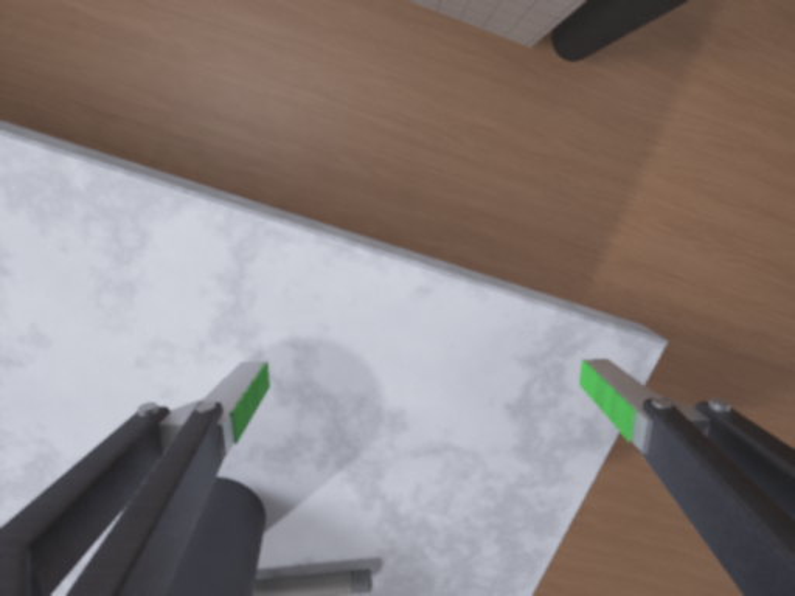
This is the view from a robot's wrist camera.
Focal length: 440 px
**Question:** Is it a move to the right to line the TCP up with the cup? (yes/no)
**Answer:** No

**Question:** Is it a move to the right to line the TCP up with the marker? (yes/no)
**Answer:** No

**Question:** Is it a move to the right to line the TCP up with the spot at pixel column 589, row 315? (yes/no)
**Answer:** Yes

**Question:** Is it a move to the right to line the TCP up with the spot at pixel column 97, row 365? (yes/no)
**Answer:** No

